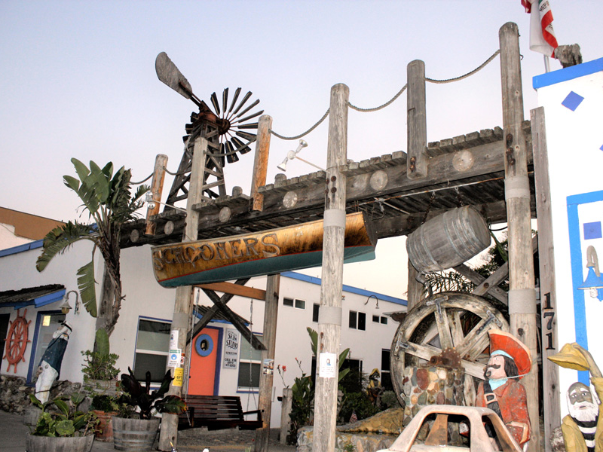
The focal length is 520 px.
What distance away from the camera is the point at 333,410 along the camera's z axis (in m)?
7.07

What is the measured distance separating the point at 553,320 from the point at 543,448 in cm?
164

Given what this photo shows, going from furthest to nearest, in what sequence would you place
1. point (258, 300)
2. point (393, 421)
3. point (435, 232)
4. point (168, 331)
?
point (258, 300)
point (168, 331)
point (393, 421)
point (435, 232)

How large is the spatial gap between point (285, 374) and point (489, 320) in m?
9.42

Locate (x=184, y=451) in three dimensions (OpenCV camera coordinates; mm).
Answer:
(-2043, 3938, 9168)

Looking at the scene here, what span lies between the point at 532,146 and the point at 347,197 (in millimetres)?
2719

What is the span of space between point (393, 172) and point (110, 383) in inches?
285

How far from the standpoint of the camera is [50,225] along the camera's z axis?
26.5m

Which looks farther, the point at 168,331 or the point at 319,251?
the point at 168,331

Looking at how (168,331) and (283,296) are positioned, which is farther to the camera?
(283,296)

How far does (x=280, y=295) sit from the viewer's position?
641 inches

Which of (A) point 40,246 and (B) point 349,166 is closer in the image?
(B) point 349,166

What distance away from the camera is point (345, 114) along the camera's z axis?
819 centimetres

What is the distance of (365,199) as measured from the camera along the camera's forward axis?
26.8ft

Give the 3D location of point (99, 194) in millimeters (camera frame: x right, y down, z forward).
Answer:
(-4238, -656, 11033)

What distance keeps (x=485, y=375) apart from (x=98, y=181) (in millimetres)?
8637

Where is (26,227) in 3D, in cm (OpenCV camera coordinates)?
(-1352, 9, 2598)

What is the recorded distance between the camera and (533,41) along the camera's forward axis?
7182 mm

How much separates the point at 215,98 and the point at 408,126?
6903mm

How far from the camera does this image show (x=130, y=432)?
341 inches

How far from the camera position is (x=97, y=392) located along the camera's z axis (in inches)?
418

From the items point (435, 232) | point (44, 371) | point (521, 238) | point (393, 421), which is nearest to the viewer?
point (521, 238)

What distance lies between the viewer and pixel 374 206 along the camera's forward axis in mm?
9179
